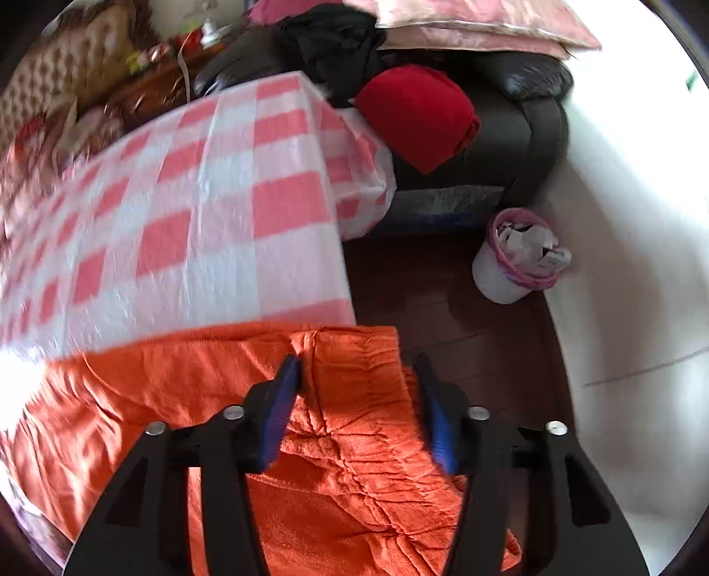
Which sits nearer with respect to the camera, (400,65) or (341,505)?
(341,505)

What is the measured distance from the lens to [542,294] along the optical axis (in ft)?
2.55

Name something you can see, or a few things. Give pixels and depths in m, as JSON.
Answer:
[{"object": "pants", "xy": [177, 398], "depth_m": 0.117}, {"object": "red garment", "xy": [416, 115], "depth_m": 0.378}, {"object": "tablecloth", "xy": [177, 199], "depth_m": 0.200}, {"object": "sofa", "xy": [531, 119], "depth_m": 0.445}, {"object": "small bin", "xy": [518, 257], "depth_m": 0.608}]

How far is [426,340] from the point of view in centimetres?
76.5

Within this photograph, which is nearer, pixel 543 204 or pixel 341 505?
pixel 341 505

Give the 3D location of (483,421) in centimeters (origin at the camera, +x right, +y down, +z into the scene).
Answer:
(3.8, 3.7, 6.9)

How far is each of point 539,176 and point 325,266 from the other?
2.394ft

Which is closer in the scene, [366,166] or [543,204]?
[366,166]

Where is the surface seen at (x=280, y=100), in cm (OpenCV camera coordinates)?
(-8.9, -22.8, 25.3)

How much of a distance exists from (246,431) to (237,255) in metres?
0.14

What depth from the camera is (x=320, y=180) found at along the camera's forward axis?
0.653 ft

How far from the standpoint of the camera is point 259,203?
0.19 meters

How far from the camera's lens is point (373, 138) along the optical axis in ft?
1.41

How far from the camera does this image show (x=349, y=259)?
86.2 centimetres

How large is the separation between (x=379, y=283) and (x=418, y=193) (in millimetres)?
308

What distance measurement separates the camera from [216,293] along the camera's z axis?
165 millimetres

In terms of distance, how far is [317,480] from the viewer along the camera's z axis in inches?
4.60

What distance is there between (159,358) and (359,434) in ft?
0.39
